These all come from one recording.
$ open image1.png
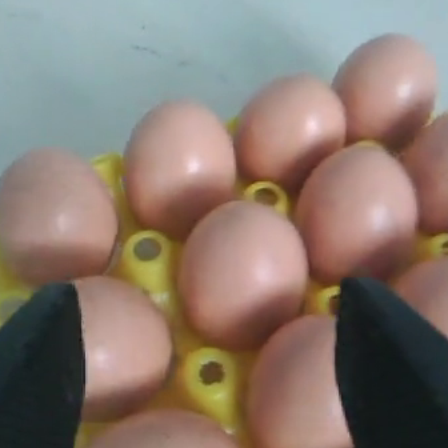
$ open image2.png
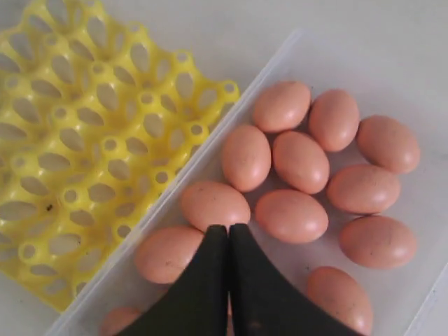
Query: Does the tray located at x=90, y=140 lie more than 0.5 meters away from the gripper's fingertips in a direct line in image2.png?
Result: no
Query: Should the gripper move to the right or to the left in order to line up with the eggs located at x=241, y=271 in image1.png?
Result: right
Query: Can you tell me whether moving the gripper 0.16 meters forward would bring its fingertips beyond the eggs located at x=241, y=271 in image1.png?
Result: yes
